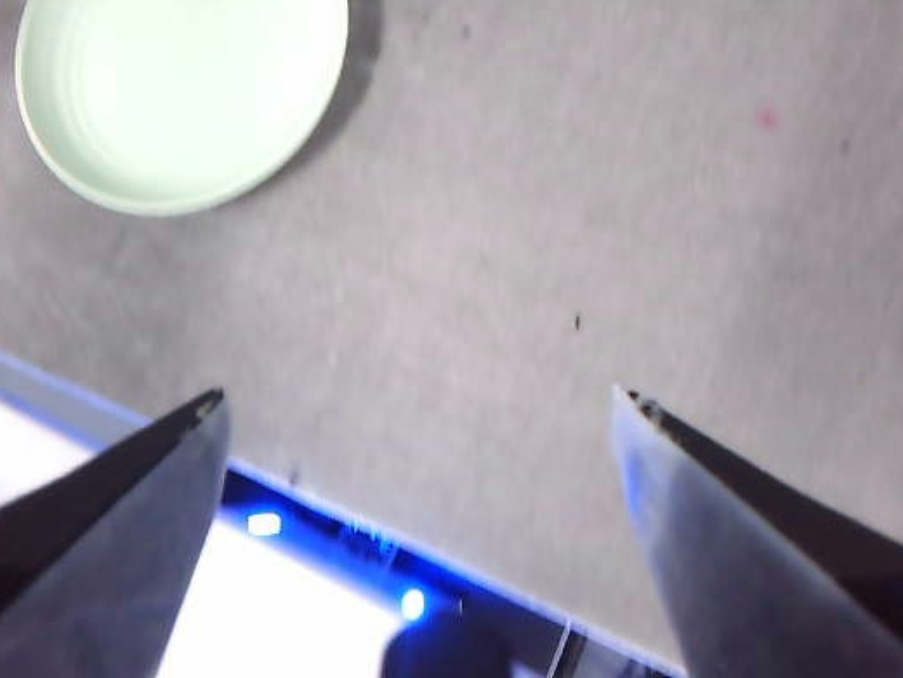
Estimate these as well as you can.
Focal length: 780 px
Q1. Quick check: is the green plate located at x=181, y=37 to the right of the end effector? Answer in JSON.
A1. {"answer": false}

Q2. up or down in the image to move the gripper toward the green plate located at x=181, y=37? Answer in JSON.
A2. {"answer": "up"}

